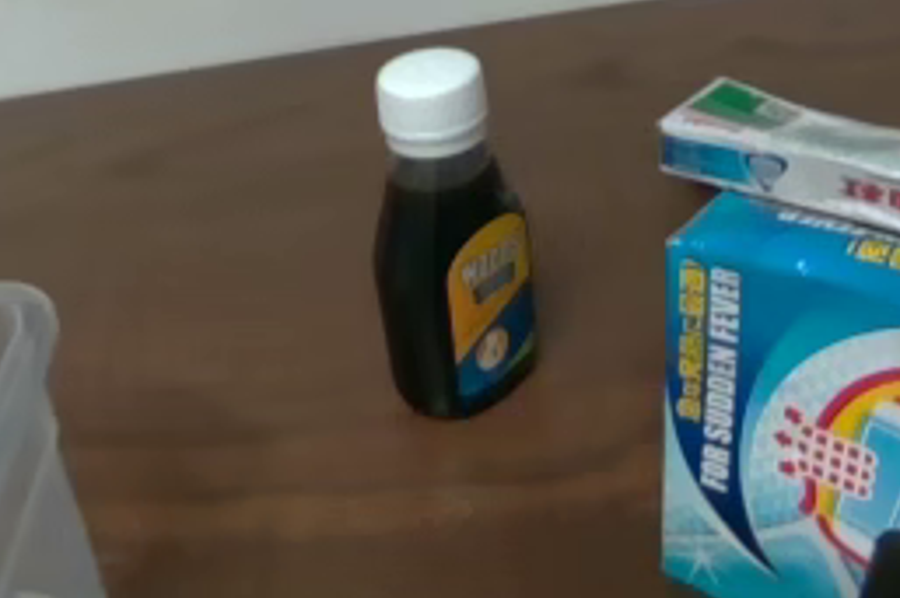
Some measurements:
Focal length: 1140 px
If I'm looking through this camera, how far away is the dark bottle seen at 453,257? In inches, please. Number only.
12.8
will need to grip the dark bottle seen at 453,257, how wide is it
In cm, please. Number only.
4.4
